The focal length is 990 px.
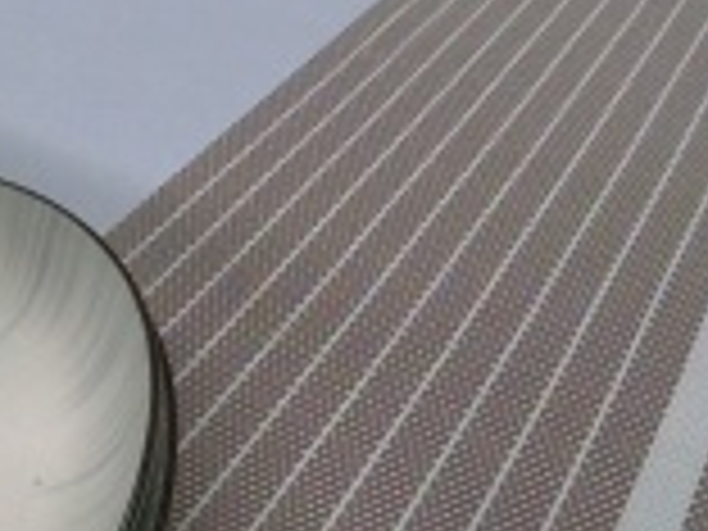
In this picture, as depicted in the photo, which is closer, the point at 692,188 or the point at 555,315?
the point at 555,315

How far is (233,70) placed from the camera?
0.33 metres

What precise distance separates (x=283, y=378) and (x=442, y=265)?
55 mm

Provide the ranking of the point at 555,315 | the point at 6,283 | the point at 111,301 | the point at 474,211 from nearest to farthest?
the point at 111,301, the point at 6,283, the point at 555,315, the point at 474,211

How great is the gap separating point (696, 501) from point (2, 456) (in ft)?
0.47

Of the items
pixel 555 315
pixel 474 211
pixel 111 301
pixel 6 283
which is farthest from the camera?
pixel 474 211

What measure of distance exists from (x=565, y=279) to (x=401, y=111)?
88 mm

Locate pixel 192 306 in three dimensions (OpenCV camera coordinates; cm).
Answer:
(-4.0, 1.0, 24.6)

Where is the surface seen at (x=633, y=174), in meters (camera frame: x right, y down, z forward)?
(0.080, -0.026, 0.285)

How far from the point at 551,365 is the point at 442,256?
0.147 feet

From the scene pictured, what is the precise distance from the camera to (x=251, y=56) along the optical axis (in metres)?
0.34

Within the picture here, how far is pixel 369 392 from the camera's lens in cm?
22.5

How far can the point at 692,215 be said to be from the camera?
271 millimetres

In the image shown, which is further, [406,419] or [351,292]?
[351,292]

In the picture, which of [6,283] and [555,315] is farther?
[555,315]

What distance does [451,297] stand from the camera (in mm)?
247

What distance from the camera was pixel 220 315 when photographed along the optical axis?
0.799 ft

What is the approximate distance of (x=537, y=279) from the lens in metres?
0.25

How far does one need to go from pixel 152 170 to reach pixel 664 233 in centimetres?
14.6

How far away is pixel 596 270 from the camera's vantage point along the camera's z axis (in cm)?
25.4

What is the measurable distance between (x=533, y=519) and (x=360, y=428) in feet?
0.14

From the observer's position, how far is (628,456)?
0.691 ft

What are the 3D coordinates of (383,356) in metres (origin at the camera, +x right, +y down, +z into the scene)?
(0.007, 0.021, 0.233)
